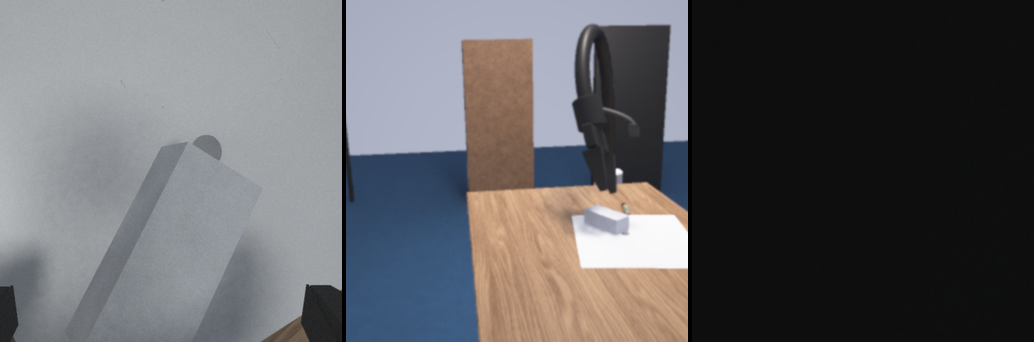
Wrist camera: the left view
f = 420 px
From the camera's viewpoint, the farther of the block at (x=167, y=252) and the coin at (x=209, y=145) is the coin.
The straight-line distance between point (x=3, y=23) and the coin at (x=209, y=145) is 12 cm.
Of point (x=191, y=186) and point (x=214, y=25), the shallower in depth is point (x=191, y=186).
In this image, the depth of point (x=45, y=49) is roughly 20 cm.
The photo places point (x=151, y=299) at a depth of 18 cm.
